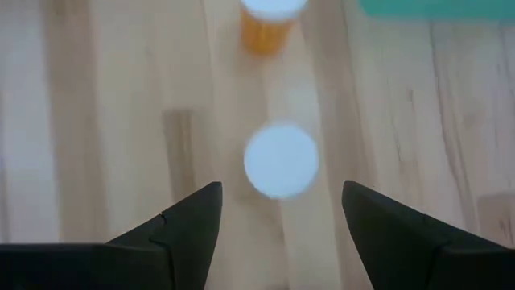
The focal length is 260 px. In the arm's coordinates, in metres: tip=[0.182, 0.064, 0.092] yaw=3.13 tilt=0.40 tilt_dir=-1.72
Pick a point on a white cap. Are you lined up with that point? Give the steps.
White cap: at (282, 152)
Spot straight below the gripper: (270, 179)
Offset right in the image ≈ 0.007 m
Offset up in the image ≈ 0.016 m
Image right, in the arm's axes = (cos(yaw), sin(yaw)) = (cos(3.13), sin(3.13)) = (-1.000, 0.012)
Image up, in the arm's axes = (-sin(yaw), cos(yaw)) = (-0.012, -1.000)
Move = offset right · image right + offset up · image up = 0.007 · (-1.000, 0.012) + 0.016 · (-0.012, -1.000) = (-0.007, -0.016) m
Goal = tip + move = (0.182, 0.064) + (-0.007, -0.016) = (0.175, 0.048) m
Length of the move = √((-0.007)² + (-0.016)²) = 0.017 m
Lined up (within 0.02 m)? 0.017 < 0.02, so yes
